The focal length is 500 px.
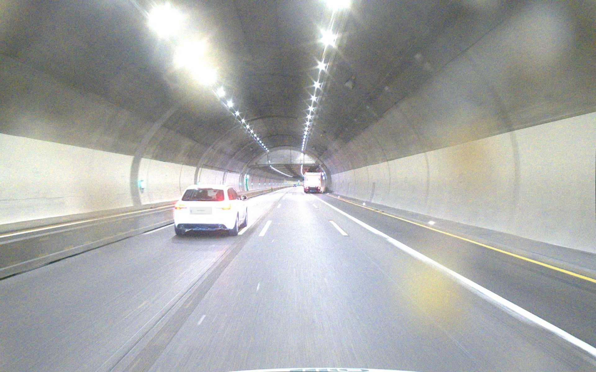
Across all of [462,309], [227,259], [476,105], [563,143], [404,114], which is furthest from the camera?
[404,114]

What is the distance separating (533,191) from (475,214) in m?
4.06

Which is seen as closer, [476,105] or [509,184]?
[509,184]

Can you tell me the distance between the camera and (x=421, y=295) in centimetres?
697

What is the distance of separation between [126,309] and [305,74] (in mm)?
25568

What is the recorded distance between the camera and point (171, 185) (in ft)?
135

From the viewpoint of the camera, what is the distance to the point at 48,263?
929 cm

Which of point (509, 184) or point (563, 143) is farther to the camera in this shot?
point (509, 184)

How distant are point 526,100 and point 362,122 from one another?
70.5 ft

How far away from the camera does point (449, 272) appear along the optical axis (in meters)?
8.94

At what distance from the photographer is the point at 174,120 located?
110ft

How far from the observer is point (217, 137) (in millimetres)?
50319

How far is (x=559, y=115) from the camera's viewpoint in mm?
12487

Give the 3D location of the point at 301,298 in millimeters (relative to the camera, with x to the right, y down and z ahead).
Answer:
(-18, 1482, 6707)

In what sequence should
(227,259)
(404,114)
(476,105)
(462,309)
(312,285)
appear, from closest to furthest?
1. (462,309)
2. (312,285)
3. (227,259)
4. (476,105)
5. (404,114)

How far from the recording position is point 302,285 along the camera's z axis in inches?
298

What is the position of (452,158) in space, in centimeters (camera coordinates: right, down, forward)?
(636, -98, 2133)

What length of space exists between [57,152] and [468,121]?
54.4 feet

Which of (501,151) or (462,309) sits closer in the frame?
(462,309)

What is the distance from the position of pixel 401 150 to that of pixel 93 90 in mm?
17314

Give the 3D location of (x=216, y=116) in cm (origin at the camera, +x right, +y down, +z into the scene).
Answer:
(-718, -527, 4152)

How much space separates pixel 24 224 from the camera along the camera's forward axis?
16591 mm

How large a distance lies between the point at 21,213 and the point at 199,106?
1826 cm
